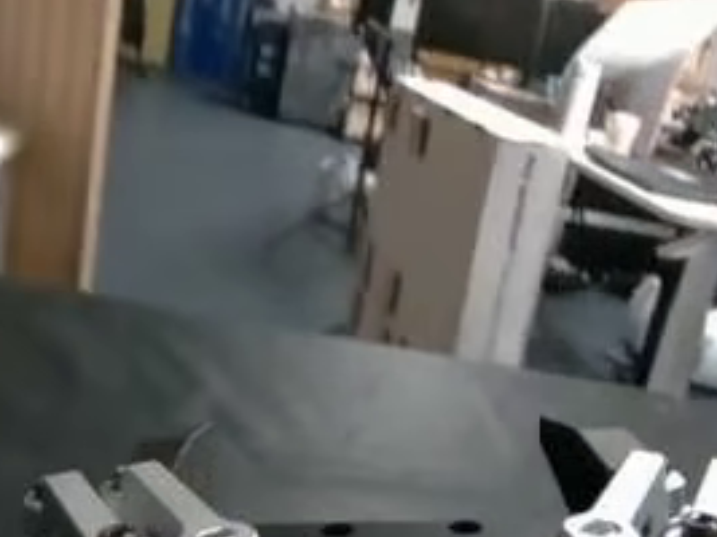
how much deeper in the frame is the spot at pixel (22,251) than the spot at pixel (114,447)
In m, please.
Roughly 0.90 meters.
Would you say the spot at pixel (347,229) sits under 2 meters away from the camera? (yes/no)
No.
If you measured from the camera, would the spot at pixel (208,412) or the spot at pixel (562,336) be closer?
The spot at pixel (208,412).
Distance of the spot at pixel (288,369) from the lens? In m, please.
Roughly 0.52 meters.
